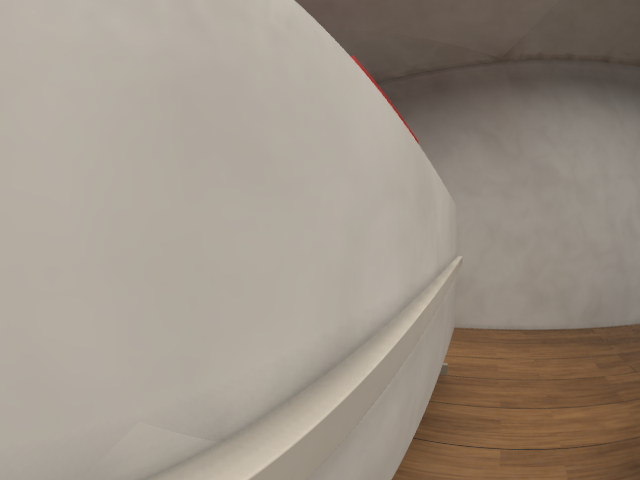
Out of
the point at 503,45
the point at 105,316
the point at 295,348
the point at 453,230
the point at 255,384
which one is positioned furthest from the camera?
the point at 503,45

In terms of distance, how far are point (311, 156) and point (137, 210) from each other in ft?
0.492

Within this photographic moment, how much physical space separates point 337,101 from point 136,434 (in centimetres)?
31.8

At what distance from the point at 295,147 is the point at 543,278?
3451 millimetres

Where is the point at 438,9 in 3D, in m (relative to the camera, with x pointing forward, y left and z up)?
(1.857, -1.225, 2.383)

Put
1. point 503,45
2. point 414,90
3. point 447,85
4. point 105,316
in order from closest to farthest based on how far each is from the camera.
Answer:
point 105,316 → point 503,45 → point 447,85 → point 414,90

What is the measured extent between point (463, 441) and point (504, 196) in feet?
8.788

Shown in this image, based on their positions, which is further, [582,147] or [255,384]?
[582,147]

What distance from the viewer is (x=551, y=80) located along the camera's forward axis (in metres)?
2.107

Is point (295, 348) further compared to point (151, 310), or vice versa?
point (295, 348)

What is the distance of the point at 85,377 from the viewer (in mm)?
72

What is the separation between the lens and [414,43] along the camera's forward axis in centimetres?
250.4

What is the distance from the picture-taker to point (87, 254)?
0.263ft

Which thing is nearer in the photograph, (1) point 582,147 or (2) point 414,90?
(1) point 582,147

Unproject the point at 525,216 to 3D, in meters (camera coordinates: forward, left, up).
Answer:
(2.497, -2.405, 0.275)

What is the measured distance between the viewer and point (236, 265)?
151mm

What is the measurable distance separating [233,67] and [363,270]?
24.1 centimetres

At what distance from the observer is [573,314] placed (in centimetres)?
210.1

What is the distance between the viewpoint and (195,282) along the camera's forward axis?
127mm

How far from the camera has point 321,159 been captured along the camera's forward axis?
0.757ft

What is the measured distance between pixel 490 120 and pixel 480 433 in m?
3.294

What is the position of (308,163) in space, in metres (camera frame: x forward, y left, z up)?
(0.214, 0.009, 0.063)

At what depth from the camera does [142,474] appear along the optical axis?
79mm
